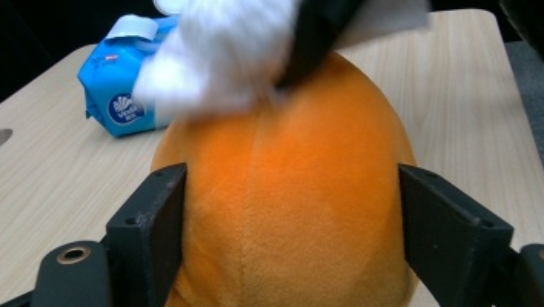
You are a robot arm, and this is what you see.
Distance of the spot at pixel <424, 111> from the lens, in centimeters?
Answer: 26.0 cm
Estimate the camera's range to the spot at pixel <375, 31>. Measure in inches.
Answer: 4.1 in
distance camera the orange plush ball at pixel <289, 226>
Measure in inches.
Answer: 3.0 in
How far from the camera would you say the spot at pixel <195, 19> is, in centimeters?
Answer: 8.1 cm
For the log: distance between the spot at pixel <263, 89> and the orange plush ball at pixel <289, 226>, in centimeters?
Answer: 3.3 cm
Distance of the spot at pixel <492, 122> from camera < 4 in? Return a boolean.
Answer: false
